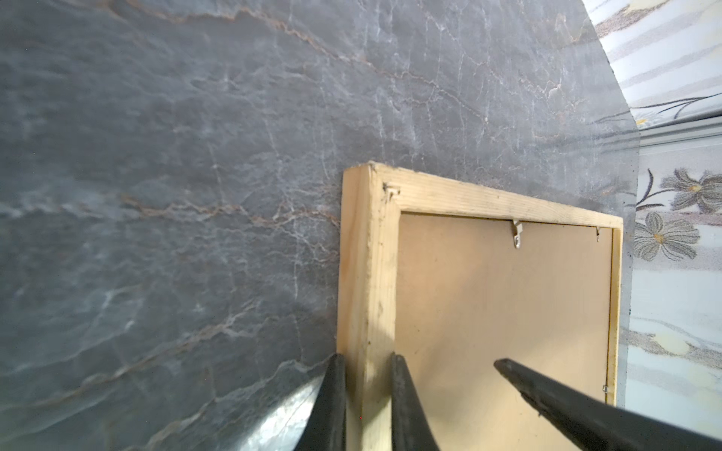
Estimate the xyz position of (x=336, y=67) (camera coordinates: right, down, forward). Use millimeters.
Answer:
(-13, -59, 101)

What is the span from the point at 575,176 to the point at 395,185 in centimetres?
29.5

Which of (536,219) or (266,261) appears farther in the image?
(536,219)

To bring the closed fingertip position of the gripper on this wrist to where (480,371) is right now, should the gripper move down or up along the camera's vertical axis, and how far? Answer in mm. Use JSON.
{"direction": "down", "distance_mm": 32}

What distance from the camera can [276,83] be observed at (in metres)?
0.09

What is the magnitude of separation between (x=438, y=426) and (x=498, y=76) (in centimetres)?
20.7

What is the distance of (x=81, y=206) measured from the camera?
6.1cm

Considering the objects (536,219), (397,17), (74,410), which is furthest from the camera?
(536,219)

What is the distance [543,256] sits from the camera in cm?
20.1

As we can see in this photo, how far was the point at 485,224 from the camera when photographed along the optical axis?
0.493ft

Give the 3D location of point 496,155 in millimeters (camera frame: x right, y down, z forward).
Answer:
(90, -44, 178)

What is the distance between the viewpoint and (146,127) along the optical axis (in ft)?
0.22

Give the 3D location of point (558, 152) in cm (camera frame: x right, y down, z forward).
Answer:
(18.6, -6.5, 24.9)

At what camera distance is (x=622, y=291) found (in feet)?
1.55

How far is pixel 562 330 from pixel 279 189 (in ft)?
0.89

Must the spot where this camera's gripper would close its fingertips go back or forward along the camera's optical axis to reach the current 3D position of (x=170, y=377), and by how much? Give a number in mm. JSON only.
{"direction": "back", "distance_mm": 22}

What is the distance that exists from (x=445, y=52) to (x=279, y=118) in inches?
4.20

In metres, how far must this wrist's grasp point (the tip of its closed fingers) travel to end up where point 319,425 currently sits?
0.03

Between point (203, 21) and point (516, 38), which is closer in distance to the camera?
point (203, 21)

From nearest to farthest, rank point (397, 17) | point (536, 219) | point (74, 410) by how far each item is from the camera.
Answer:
point (74, 410) < point (397, 17) < point (536, 219)

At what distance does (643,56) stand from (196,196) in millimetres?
617

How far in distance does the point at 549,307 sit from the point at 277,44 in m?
0.25

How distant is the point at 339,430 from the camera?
0.202ft

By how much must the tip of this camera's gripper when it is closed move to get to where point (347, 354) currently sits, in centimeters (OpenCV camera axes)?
(-0.7, -0.4, 0.1)

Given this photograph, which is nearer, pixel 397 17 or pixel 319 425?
pixel 319 425

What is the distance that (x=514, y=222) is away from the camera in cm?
16.8

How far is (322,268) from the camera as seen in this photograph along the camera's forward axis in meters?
0.10
